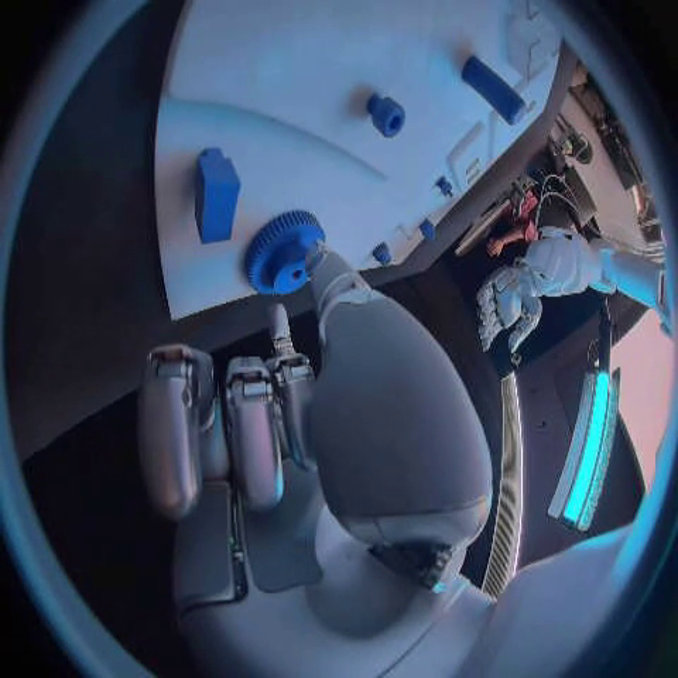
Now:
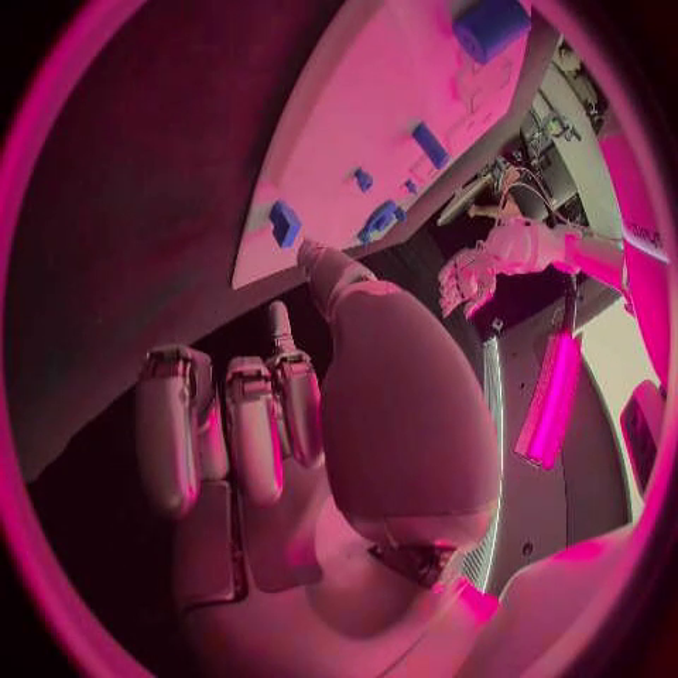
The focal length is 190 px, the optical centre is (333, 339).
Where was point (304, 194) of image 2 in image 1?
[264, 142]
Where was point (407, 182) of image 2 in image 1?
[440, 181]
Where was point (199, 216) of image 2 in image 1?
[72, 196]
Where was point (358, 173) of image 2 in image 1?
[372, 103]
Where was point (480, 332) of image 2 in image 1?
[497, 366]
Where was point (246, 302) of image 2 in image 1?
[212, 339]
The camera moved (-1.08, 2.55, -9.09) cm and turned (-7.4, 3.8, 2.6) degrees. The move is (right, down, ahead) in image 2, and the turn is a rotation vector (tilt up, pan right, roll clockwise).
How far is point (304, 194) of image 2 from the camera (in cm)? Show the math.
Same point in image 1: (264, 142)
Lens distortion: too large to triangulate
Depth by eye ≈ 13.9 cm
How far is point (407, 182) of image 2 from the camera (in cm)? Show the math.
Same point in image 1: (440, 181)
Lens distortion: too large to triangulate
Depth by eye ≈ 24.7 cm
